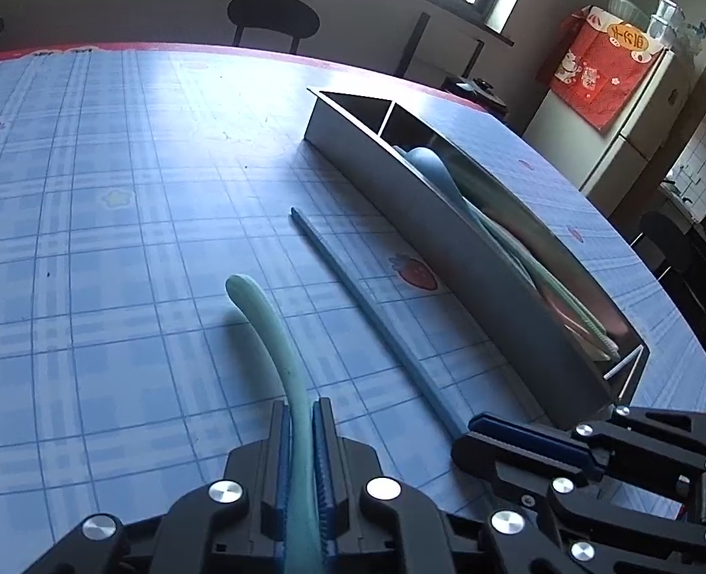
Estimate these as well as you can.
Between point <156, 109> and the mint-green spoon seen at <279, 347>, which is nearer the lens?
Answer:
the mint-green spoon seen at <279, 347>
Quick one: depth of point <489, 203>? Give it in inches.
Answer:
approx. 11 inches
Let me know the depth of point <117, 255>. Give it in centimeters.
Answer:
approx. 15 centimeters
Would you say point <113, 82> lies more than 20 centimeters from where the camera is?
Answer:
yes
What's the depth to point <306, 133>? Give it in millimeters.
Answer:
approx. 292 millimeters
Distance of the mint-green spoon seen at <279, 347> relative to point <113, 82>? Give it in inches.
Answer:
approx. 12 inches
